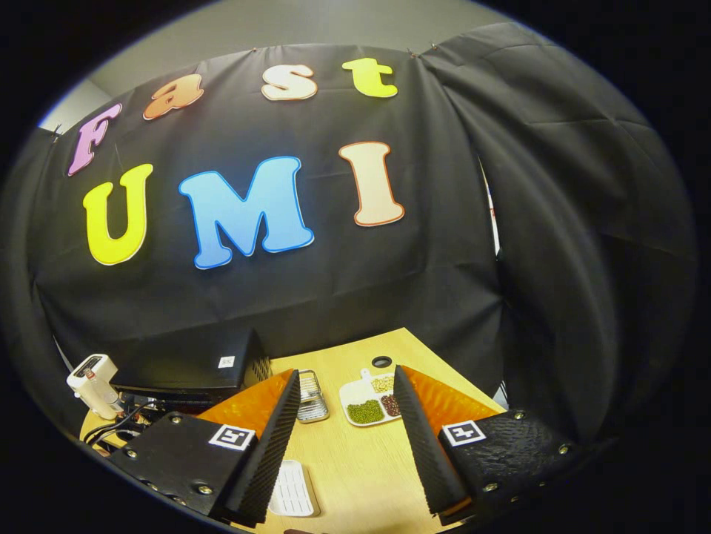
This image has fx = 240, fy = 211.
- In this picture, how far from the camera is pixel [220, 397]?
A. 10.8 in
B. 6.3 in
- A.
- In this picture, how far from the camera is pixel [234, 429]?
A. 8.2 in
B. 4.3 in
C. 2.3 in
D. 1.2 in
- C.
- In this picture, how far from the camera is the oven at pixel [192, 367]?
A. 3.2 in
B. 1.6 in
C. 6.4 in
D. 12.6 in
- D.
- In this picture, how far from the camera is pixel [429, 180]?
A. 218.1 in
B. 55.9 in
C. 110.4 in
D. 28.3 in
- D.
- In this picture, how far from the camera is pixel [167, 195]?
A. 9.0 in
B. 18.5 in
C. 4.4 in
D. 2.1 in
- B.
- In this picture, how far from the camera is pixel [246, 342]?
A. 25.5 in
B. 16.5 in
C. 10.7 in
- B.
